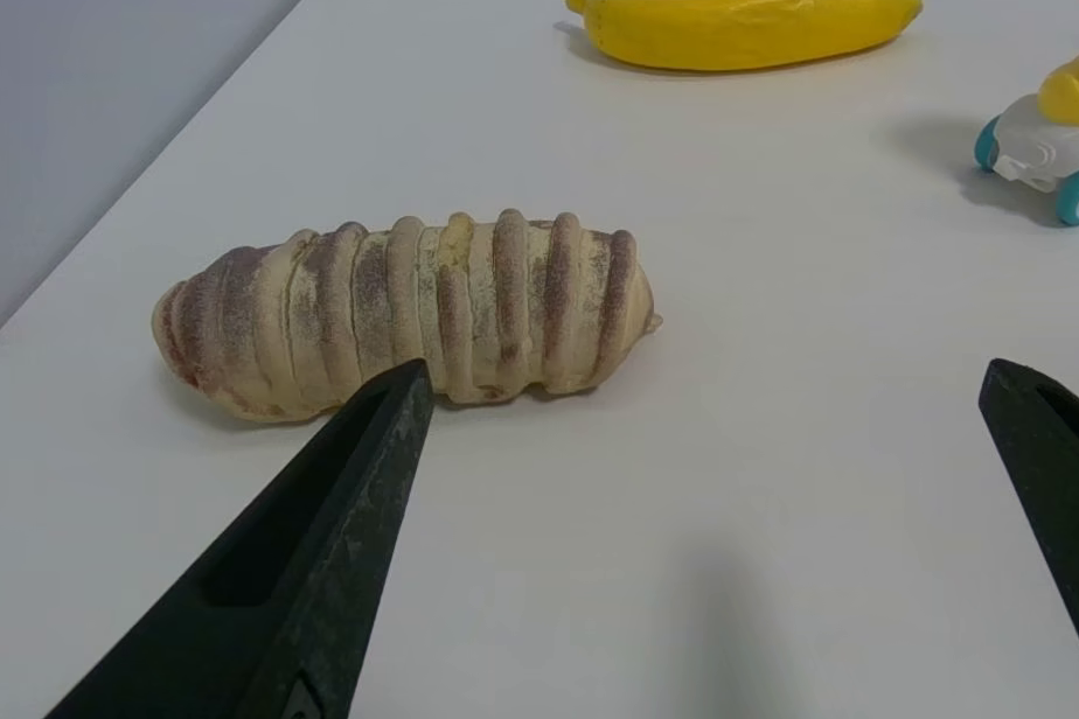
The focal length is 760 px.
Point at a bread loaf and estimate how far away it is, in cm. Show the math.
Location: (512, 298)
Edge pixels: (154, 336), (651, 291)
Apparent span = √((651 − 154)² + (336 − 291)²) = 499 px
Real span ≈ 15.1 cm
Distance from the camera = focal length × real span ÷ apparent span = 760 × 15.1 ÷ 499 = 23.0 cm
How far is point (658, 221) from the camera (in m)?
0.315
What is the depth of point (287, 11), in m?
0.511
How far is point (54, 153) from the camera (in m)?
0.309
